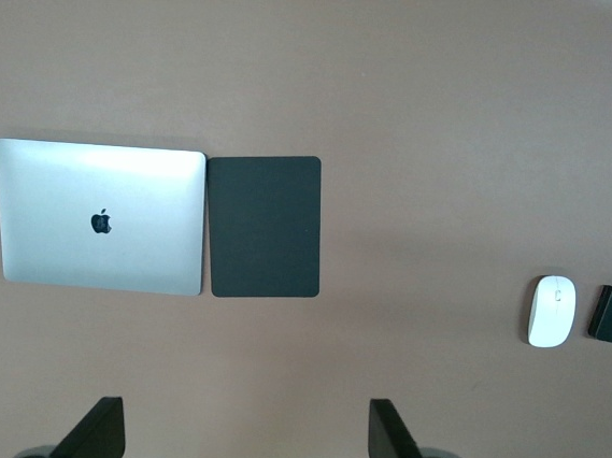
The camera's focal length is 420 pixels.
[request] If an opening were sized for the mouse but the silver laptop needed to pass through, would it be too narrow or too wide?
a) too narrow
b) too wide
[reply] a
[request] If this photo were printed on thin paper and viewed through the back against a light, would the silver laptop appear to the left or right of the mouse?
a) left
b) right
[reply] b
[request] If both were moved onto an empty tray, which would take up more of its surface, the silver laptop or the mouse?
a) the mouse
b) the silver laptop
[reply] b
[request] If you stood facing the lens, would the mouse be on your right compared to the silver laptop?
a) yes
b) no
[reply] b
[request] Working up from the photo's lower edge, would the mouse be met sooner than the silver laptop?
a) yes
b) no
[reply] a
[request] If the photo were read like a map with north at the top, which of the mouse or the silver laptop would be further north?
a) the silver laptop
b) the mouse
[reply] a
